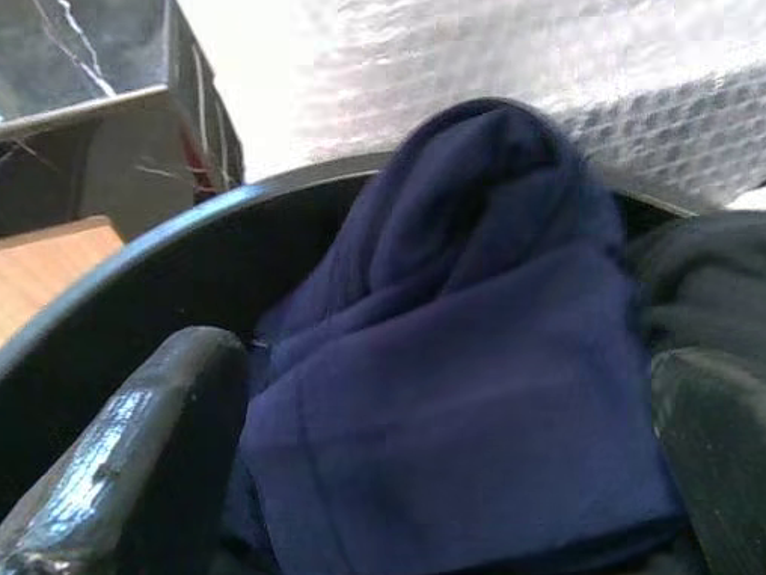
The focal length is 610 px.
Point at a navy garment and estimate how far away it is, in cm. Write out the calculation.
Pixel: (448, 420)
Endpoints: (383, 172), (466, 568)
Span in pixels = √((466 - 383)² + (568 - 172)²) = 405 px
Physical span ≈ 11.4 cm
Depth = focal length × physical span / span in pixels = 610 × 11.4 / 405 = 17.2 cm
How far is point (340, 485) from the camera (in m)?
0.169
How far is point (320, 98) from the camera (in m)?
0.213
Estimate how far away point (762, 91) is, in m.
0.214
